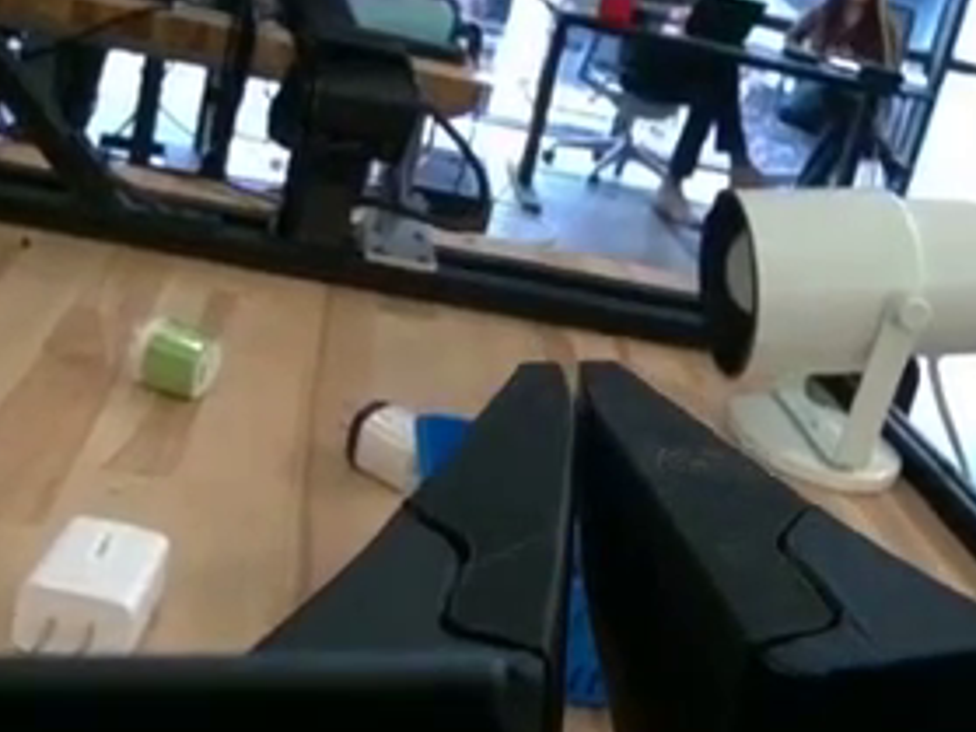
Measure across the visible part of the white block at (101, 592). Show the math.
Actual span ≈ 4.2 cm
Opposite edges: (29, 578), (156, 603)
Apparent span = √((156 − 29)² + (603 − 578)²) = 129 px
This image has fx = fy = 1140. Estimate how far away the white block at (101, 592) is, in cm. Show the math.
Distance from the camera = focal length × actual span / apparent span = 1140 × 4.2 / 129 = 37.1 cm
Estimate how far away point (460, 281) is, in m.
0.78
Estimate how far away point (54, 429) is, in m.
0.51
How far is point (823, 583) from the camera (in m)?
0.06
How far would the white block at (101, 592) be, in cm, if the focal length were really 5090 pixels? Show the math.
Distance from the camera = focal length × actual span / apparent span = 5090 × 4.2 / 129 = 165.7 cm
